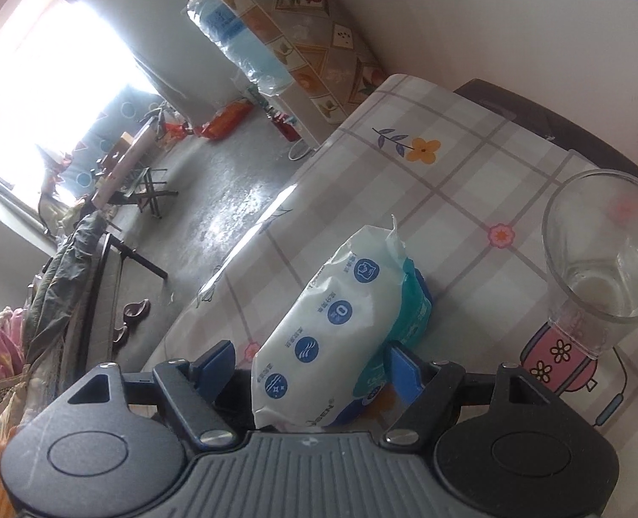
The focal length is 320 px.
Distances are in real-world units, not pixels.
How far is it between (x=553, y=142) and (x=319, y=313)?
243 mm

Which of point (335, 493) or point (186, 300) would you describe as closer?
point (335, 493)

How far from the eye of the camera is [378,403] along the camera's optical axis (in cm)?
19.4

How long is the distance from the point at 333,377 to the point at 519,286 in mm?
134

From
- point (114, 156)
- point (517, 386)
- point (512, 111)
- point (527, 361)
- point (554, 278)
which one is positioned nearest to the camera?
point (517, 386)

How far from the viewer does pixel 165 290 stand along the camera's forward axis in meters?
1.43

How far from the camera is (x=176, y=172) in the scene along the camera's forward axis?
2399 mm

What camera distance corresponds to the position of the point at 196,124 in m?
2.22

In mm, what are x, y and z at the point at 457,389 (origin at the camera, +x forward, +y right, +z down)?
(78, 39, 36)

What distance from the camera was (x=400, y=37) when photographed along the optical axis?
1.750ft

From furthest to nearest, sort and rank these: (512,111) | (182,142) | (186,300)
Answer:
(182,142) → (186,300) → (512,111)

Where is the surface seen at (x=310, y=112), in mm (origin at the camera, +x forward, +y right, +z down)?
(910, -23, -452)

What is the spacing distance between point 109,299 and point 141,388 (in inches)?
49.38

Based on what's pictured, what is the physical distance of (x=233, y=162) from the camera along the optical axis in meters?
1.73

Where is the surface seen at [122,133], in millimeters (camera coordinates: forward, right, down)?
(3005, -2291, -1500)

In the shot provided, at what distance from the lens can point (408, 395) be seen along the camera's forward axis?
0.10 metres

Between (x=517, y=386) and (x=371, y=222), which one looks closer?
(x=517, y=386)

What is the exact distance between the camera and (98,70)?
2.36 m

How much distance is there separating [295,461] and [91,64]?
3938mm

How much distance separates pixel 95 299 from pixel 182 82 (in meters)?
1.82

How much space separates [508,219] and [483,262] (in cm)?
4.1

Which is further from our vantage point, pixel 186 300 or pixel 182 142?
pixel 182 142

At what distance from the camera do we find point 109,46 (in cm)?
224.8
